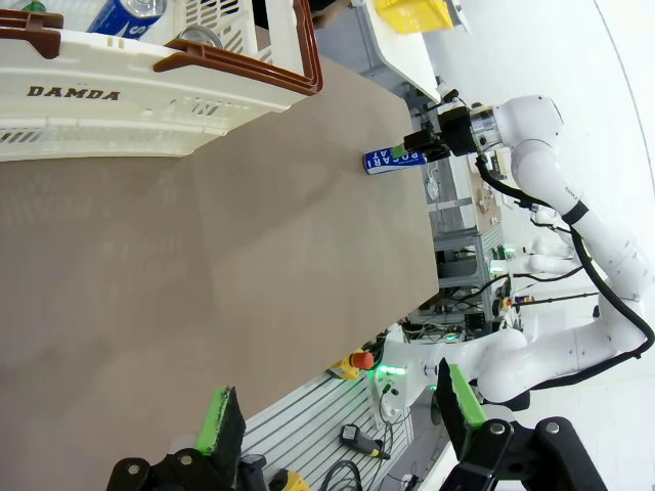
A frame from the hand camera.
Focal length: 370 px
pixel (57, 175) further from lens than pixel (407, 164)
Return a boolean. false
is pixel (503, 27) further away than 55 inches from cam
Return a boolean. true
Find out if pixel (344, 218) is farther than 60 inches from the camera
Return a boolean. false
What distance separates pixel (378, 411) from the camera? 37.4 inches
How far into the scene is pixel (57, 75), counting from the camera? 6.3 inches
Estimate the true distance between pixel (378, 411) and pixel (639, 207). 142.4 inches
